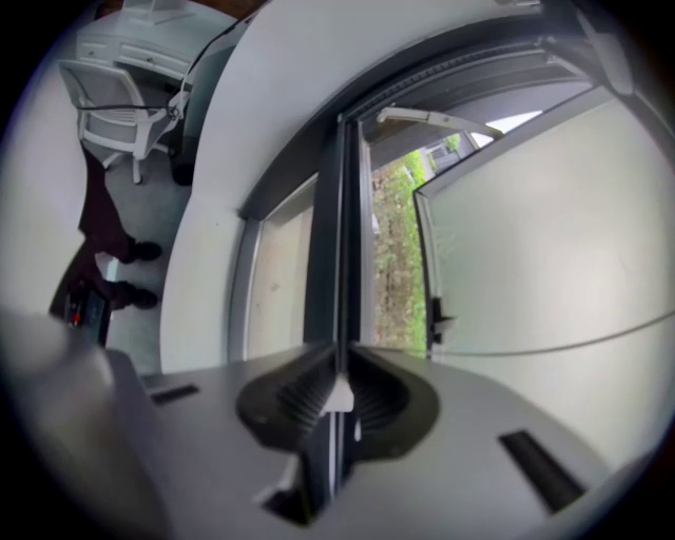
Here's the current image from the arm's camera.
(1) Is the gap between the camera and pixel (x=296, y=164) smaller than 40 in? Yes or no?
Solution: yes
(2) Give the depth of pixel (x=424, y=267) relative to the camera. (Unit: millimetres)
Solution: approx. 402 mm
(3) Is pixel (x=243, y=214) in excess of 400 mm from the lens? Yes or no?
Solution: yes
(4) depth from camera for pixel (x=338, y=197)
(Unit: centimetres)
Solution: approx. 20.6 cm
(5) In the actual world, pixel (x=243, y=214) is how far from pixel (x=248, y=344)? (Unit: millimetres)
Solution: approx. 633 mm
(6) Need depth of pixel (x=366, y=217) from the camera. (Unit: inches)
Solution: approx. 8.4 in
